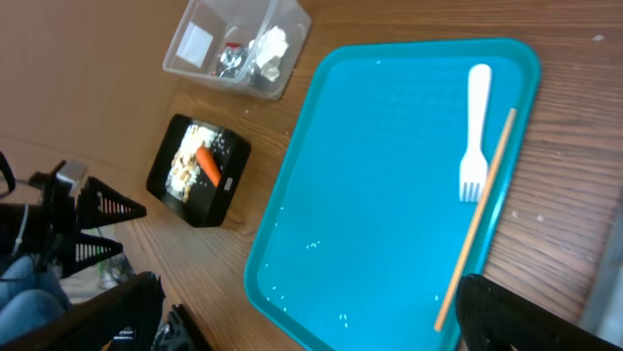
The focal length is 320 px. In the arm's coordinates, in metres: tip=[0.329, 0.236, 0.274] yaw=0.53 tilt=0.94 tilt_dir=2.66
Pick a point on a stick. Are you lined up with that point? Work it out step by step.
Stick: pixel (496, 162)
Spot straight below the gripper: (474, 285)
Error right in the picture ≈ 0.038 m
Error up in the picture ≈ 0.119 m
Picture right, in the arm's axes = (cos(yaw), sin(yaw)) = (cos(0.53), sin(0.53)) = (0.863, 0.506)
Picture up, in the arm's axes = (-sin(yaw), cos(yaw)) = (-0.506, 0.863)
Move = error right · picture right + error up · picture up = 0.038 · (0.863, 0.506) + 0.119 · (-0.506, 0.863) = (-0.027, 0.122) m
Goal = tip + move = (0.329, 0.236) + (-0.027, 0.122) = (0.302, 0.358) m
Length of the move = √((-0.027)² + 0.122²) = 0.125 m
Lined up (within 0.02 m)? 0.125 ≥ 0.02, so no
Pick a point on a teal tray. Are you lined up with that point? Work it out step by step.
Teal tray: pixel (360, 238)
Spot straight below the gripper: (474, 285)
Error right in the picture ≈ -0.123 m
Error up in the picture ≈ 0.055 m
Picture right, in the arm's axes = (cos(yaw), sin(yaw)) = (cos(0.53), sin(0.53)) = (0.863, 0.506)
Picture up, in the arm's axes = (-sin(yaw), cos(yaw)) = (-0.506, 0.863)
Move = error right · picture right + error up · picture up = -0.123 · (0.863, 0.506) + 0.055 · (-0.506, 0.863) = (-0.134, -0.015) m
Goal = tip + move = (0.329, 0.236) + (-0.134, -0.015) = (0.195, 0.221) m
Length of the move = √((-0.134)² + (-0.015)²) = 0.135 m
Lined up (within 0.02 m)? 0.135 ≥ 0.02, so no
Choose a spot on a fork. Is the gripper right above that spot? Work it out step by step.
Fork: pixel (474, 167)
Spot straight below the gripper: (474, 285)
Error right in the picture ≈ 0.018 m
Error up in the picture ≈ 0.117 m
Picture right, in the arm's axes = (cos(yaw), sin(yaw)) = (cos(0.53), sin(0.53)) = (0.863, 0.506)
Picture up, in the arm's axes = (-sin(yaw), cos(yaw)) = (-0.506, 0.863)
Move = error right · picture right + error up · picture up = 0.018 · (0.863, 0.506) + 0.117 · (-0.506, 0.863) = (-0.044, 0.110) m
Goal = tip + move = (0.329, 0.236) + (-0.044, 0.110) = (0.285, 0.346) m
Length of the move = √((-0.044)² + 0.110²) = 0.118 m
Lined up (within 0.02 m)? 0.118 ≥ 0.02, so no
